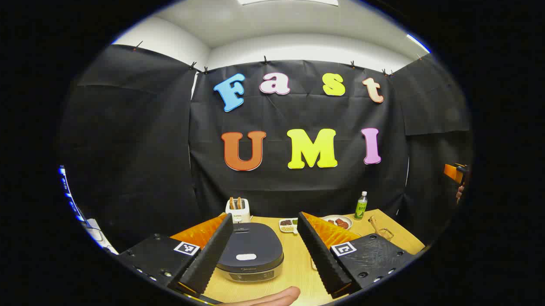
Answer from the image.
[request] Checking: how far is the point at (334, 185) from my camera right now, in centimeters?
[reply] 87.4cm
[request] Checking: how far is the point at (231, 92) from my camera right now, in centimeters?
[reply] 95.0cm
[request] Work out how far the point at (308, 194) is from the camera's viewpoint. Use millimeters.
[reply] 890mm
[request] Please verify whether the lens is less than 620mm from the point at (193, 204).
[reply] no
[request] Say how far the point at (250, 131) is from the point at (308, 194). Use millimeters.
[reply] 647mm
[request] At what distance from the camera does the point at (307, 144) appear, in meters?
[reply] 0.923m
